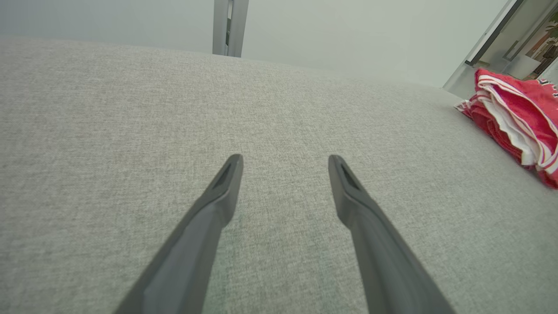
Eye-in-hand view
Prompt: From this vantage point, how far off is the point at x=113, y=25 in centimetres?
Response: 44.5 cm

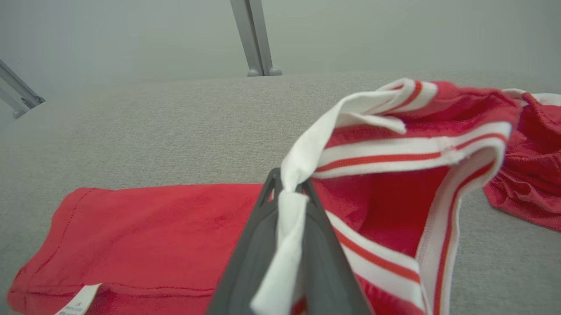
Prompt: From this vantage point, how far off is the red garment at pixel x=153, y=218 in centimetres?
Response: 20.6 cm

